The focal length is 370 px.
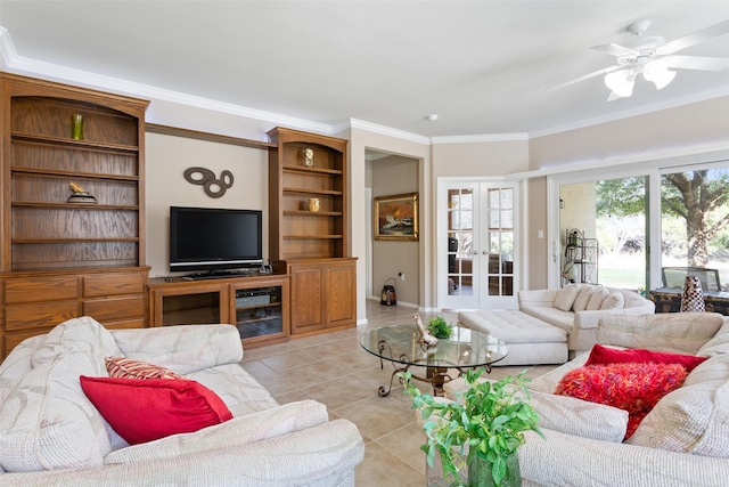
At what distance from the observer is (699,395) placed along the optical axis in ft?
3.10

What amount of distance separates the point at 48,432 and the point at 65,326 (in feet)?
3.20

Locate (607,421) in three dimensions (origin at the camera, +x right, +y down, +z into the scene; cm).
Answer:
(66, 48, 101)

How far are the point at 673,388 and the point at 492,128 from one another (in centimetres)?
456

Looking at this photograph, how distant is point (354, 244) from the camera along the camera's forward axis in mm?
4902

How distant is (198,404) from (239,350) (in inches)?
49.6

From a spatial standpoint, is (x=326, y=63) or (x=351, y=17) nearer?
(x=351, y=17)

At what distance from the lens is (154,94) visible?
379cm

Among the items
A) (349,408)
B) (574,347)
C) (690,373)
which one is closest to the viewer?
(690,373)

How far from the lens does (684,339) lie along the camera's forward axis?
2289 mm

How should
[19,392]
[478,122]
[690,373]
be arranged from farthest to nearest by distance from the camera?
1. [478,122]
2. [690,373]
3. [19,392]

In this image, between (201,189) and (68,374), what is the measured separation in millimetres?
3263

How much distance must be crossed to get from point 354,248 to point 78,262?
2.92 m

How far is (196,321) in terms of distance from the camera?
3666 millimetres

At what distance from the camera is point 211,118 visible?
4168 millimetres

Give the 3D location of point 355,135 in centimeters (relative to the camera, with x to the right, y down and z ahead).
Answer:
(-11, -142, 489)

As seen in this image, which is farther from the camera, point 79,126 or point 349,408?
point 79,126

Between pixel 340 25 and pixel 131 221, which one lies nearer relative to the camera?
pixel 340 25

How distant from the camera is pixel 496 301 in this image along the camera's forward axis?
5629mm

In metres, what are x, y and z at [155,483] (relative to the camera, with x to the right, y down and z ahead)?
(-0.45, 0.51, 0.80)

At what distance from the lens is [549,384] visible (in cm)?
187

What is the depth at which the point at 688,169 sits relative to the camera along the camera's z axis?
4.08 meters

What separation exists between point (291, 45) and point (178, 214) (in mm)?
1978
